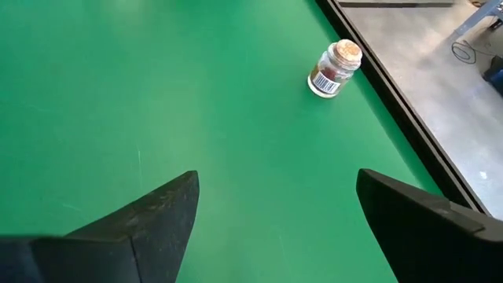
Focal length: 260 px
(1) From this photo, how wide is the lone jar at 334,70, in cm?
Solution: 3.9 cm
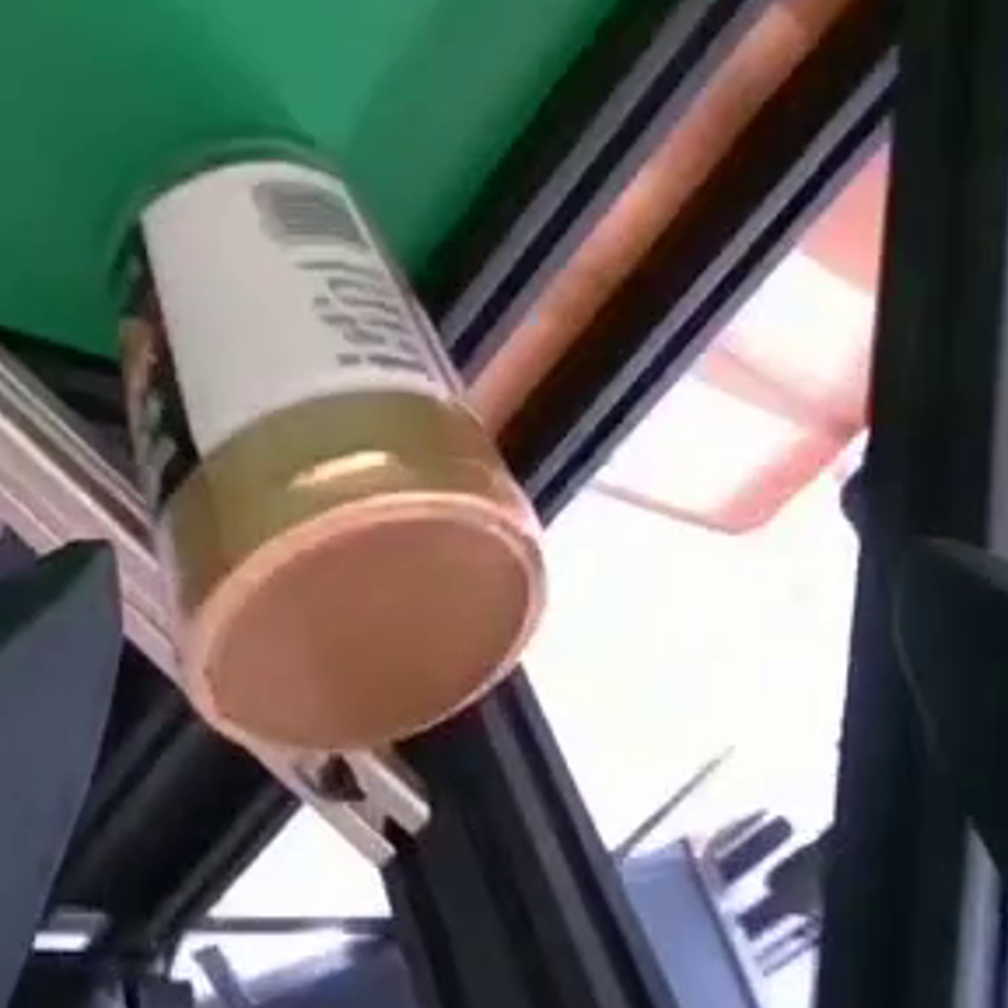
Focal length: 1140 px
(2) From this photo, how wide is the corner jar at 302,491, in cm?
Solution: 5.0 cm
